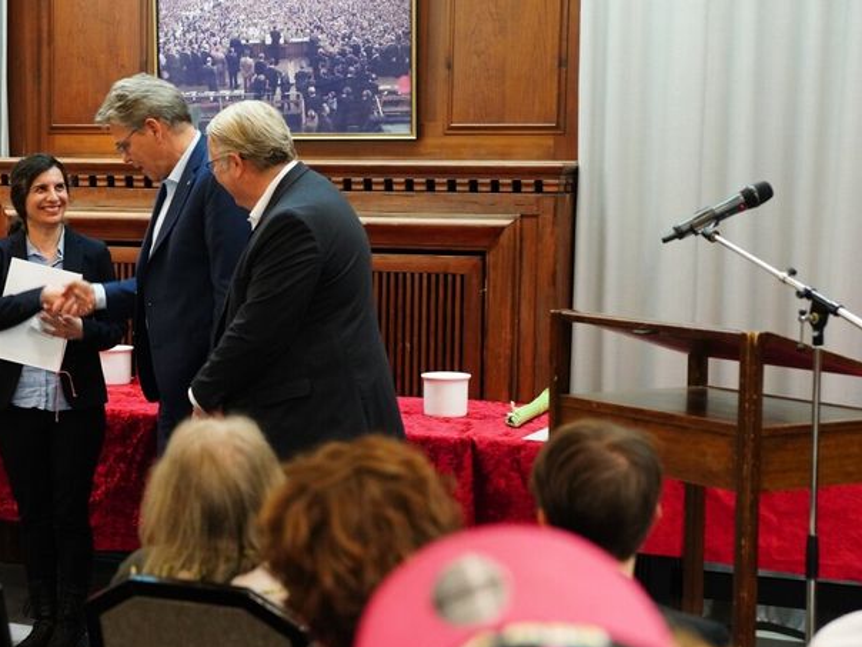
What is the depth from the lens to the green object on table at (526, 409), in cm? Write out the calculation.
Edge pixels: (505, 420), (550, 399)
Actual size parallel to the image plane ≈ 13.1 cm
Size in pixels = sqrt((550 - 505)^2 + (420 - 399)^2) = 50 px
Focal length ≈ 1650 px
Depth = focal length * actual size / size in pixels = 1650 * 13.1 / 50 = 432.3 cm
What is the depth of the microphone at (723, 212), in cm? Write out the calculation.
Edge pixels: (661, 239), (772, 187)
Actual size parallel to the image plane ≈ 26.1 cm
Size in pixels = sqrt((772 - 661)^2 + (239 - 187)^2) = 123 px
Depth = focal length * actual size / size in pixels = 1650 * 26.1 / 123 = 350.1 cm
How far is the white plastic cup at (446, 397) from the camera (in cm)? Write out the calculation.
Edge pixels: (422, 392), (469, 392)
Actual size parallel to the image plane ≈ 13.0 cm
Size in pixels = 469 - 422 = 47 px
Depth = focal length * actual size / size in pixels = 1650 * 13.0 / 47 = 456.4 cm
